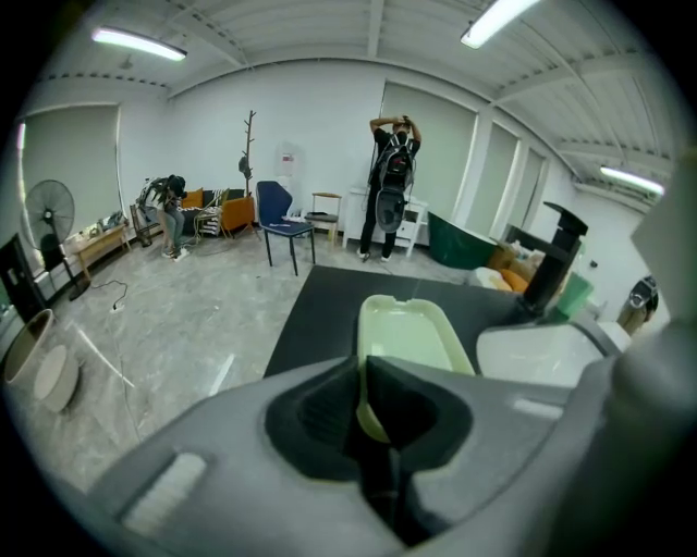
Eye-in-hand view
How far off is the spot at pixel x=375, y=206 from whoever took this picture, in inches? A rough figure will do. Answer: 68 in
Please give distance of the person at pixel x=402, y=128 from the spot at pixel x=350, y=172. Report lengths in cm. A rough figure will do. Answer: 105 cm
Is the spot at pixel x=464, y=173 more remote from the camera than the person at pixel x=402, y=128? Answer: yes
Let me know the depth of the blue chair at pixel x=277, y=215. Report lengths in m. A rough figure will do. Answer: 1.48 m
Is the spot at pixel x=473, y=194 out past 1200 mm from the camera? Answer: yes
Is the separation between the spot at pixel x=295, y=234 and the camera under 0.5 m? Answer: no
